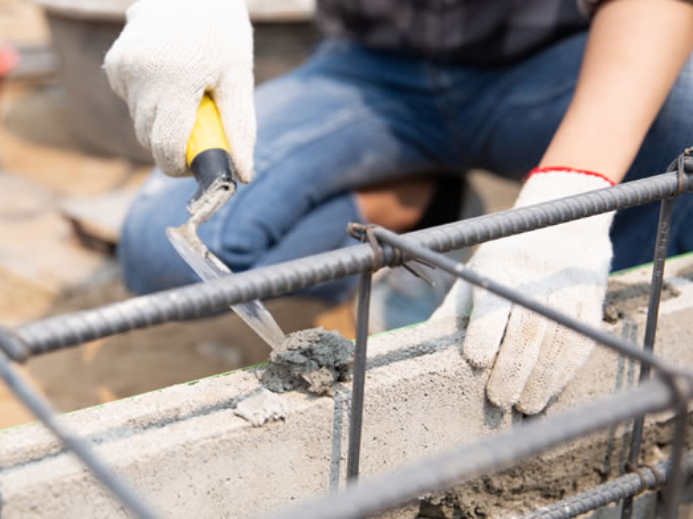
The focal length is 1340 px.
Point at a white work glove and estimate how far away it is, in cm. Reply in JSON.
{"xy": [542, 280], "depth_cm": 90.0}
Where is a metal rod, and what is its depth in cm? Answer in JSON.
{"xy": [520, 299], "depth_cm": 72.4}
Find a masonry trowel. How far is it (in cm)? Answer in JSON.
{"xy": [207, 204], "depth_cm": 90.1}
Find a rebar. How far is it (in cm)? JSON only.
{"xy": [61, 433], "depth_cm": 63.1}
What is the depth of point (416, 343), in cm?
90.3
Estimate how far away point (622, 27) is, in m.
0.972
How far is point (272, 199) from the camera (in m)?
1.130
